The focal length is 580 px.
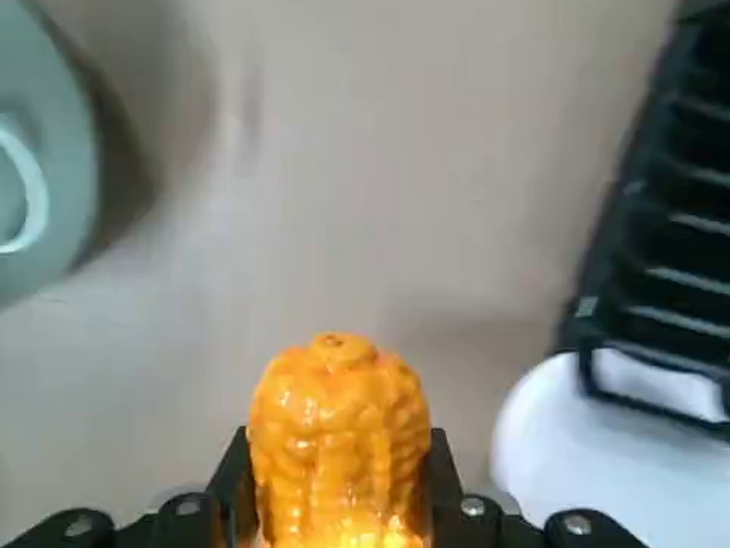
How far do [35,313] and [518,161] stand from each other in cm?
39.2

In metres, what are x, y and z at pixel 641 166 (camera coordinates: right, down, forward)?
(0.157, -0.061, 0.324)

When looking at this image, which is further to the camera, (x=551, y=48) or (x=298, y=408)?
(x=551, y=48)

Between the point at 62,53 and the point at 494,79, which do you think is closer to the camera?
the point at 494,79

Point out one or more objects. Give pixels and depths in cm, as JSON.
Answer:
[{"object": "orange corn", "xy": [337, 441], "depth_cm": 13.1}]

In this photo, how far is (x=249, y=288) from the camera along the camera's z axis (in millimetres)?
431

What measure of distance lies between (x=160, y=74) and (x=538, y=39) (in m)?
0.24

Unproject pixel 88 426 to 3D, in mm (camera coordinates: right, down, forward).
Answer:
(-237, 131, 508)

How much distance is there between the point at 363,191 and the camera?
388 millimetres

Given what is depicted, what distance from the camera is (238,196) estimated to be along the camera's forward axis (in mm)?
405

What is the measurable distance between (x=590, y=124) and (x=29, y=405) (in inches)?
19.73

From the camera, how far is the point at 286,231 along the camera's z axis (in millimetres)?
408

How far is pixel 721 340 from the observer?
0.34 metres

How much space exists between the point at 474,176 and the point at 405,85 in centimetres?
7.3

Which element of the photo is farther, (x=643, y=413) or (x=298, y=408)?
(x=643, y=413)

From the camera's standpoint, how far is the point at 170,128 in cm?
39.5

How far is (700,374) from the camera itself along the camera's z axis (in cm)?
34.8

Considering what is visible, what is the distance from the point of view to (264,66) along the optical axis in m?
0.37
